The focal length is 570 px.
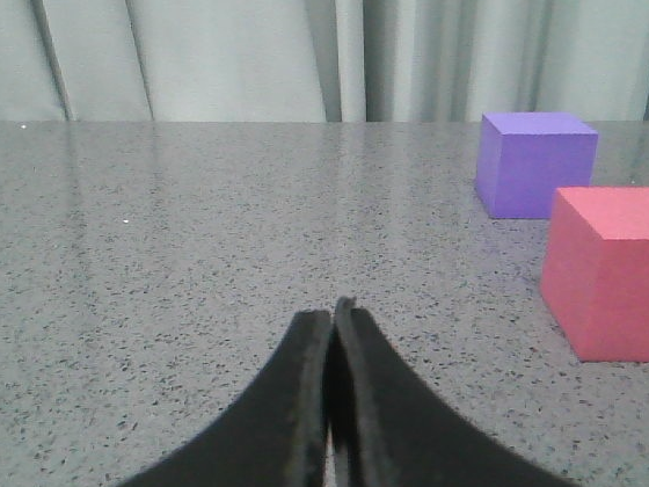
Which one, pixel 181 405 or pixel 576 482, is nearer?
pixel 576 482

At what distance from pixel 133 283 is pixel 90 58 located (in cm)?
39.0

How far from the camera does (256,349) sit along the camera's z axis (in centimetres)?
25.8

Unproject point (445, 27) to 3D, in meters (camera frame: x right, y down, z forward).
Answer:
(0.136, -0.243, 0.630)

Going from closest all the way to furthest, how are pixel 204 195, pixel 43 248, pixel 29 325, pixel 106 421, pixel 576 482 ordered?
pixel 576 482 → pixel 106 421 → pixel 29 325 → pixel 43 248 → pixel 204 195

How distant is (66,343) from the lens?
0.868ft

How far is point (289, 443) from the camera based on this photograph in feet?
0.23

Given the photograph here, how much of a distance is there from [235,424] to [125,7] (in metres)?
0.61

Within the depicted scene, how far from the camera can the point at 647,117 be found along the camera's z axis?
2.085ft

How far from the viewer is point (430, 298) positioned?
0.961 feet

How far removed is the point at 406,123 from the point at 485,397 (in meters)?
0.43

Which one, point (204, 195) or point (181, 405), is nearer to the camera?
point (181, 405)

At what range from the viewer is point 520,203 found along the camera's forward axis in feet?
1.23

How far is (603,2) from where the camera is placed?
0.58 metres

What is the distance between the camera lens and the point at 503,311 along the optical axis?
28.1 cm

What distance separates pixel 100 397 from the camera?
232 millimetres

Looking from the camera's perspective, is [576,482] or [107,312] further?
[107,312]

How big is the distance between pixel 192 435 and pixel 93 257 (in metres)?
0.17

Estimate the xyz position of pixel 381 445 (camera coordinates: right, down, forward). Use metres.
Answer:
(0.007, 0.024, 0.070)

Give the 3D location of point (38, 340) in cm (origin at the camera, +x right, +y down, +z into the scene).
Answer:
(-13.1, 4.4, 26.7)

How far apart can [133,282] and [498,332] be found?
0.19 meters

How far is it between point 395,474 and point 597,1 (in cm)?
64.6

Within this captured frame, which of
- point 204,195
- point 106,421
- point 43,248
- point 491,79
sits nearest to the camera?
point 106,421
